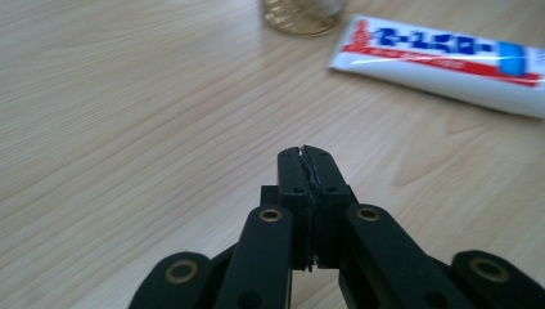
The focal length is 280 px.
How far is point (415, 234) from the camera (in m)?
0.150
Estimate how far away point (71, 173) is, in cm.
16.5
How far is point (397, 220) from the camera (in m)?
0.154
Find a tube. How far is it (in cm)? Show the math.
Location: (444, 61)
Edges: (436, 93), (448, 31)
Span in pixels = sqrt((448 - 436)**2 + (93 - 31)**2) = 63 px
Physical span ~ 4.2 cm
Depth = focal length * physical span / span in pixels = 280 * 4.2 / 63 = 18.7 cm
